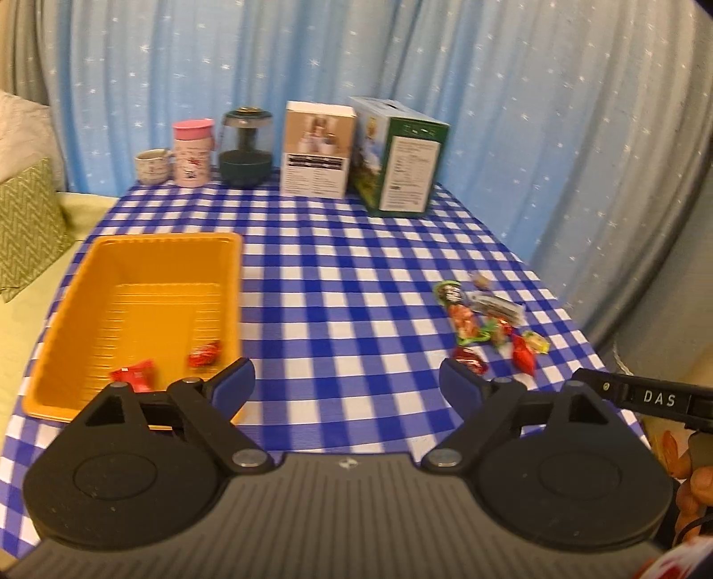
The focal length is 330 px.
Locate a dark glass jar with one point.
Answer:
[246,146]

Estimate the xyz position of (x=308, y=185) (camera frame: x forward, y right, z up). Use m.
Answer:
(0.673, -0.083, 0.201)

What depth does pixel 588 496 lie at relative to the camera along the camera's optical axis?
0.126 ft

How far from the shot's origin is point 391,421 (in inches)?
12.57

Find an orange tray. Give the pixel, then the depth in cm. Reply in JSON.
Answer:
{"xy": [147, 249], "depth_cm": 38.6}

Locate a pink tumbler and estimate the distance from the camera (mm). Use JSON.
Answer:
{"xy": [193, 152], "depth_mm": 622}

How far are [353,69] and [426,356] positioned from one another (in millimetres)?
689

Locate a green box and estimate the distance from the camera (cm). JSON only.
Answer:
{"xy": [401, 158], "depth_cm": 58.6}

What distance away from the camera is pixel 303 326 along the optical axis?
405 millimetres

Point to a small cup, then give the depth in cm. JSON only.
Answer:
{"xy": [154, 165], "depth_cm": 61.9}

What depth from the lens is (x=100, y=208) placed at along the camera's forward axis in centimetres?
92.1

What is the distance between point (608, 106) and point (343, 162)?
890 mm

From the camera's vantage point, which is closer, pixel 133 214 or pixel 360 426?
pixel 360 426

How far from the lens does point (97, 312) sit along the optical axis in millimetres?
329

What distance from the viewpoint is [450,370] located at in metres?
0.119

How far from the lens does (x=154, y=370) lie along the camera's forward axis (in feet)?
1.002

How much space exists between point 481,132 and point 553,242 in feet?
1.634

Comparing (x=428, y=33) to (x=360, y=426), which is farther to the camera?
(x=428, y=33)

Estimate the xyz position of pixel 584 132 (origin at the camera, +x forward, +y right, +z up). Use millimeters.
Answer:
(802, 775, 488)

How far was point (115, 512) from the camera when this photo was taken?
0.036 m

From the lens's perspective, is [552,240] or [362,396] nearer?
[362,396]

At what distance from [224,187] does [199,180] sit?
0.062 metres

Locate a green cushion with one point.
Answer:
(24, 222)
